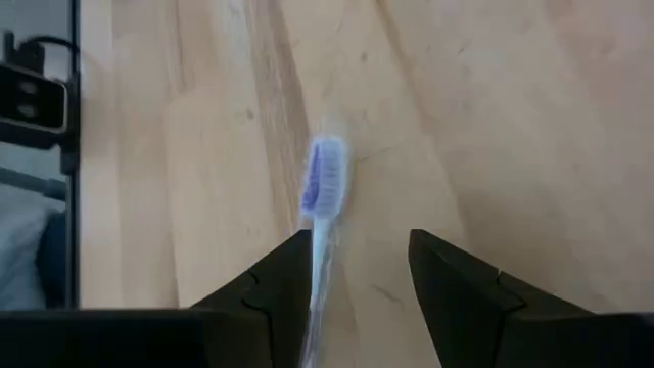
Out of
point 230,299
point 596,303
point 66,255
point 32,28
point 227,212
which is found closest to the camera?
point 230,299

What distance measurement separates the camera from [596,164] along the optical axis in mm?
95

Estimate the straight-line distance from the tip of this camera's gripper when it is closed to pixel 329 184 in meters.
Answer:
0.028

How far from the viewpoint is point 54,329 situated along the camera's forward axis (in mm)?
35

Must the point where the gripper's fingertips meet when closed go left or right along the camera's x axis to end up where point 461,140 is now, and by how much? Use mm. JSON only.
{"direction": "right", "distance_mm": 35}

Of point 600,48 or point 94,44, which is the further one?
point 94,44

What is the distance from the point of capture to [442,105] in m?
0.119

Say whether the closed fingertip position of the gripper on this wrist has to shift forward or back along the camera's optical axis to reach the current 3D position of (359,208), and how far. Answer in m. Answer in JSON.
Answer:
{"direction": "forward", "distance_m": 0.019}

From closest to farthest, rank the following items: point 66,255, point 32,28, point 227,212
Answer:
point 227,212 < point 66,255 < point 32,28

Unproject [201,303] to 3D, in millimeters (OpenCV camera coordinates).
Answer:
(-23, 22, 61)

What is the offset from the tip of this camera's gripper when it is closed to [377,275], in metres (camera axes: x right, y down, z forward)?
(0.007, 0.014, 0.011)

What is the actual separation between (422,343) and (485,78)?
3.65 inches

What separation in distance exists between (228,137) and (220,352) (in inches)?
5.53

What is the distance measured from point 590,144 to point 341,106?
86 millimetres

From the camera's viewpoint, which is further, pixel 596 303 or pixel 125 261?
pixel 125 261

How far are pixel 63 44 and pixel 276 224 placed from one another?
27.4cm

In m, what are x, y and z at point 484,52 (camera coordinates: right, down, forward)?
(0.055, -0.046, 0.115)

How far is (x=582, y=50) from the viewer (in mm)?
101

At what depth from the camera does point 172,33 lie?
20.6cm

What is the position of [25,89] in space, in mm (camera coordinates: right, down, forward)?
(-204, -64, 220)

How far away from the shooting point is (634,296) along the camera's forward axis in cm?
8.7

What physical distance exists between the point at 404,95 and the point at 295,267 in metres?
0.081

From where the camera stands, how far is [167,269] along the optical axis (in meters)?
0.174

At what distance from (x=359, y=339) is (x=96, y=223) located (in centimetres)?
18.8

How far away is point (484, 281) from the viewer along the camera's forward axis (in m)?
0.069

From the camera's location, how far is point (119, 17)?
0.790ft
